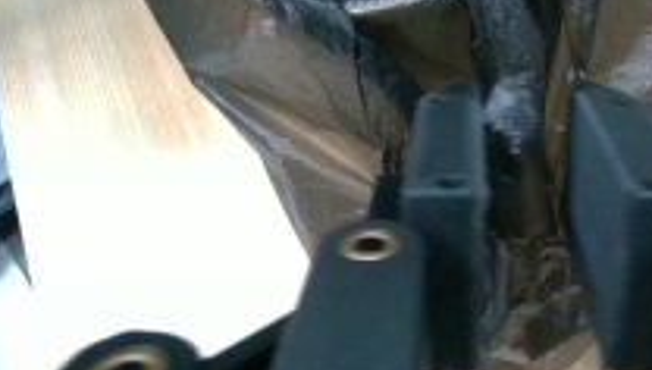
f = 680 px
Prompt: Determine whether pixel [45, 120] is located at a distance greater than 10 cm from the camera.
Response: yes

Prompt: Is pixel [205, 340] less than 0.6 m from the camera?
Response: yes

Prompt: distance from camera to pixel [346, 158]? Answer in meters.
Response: It's 0.131 m away.

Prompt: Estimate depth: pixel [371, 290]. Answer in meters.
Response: 0.067 m, roughly.

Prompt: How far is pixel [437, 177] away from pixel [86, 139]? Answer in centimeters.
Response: Looks like 24.4 cm.

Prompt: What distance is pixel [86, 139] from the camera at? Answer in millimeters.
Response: Its depth is about 296 mm.

